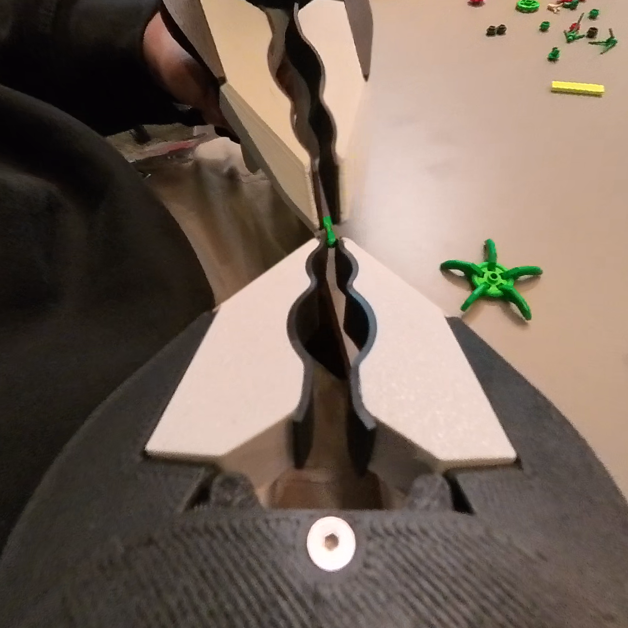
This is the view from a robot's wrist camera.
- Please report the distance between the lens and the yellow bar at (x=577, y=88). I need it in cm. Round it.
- Roughly 24 centimetres
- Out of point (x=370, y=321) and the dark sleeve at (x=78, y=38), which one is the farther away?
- The dark sleeve at (x=78, y=38)
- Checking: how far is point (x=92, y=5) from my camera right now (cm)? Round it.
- Roughly 24 centimetres
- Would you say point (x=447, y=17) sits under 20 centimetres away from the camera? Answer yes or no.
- No
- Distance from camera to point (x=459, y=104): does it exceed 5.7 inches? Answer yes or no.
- Yes
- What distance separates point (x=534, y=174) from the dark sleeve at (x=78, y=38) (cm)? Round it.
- Roughly 29 centimetres
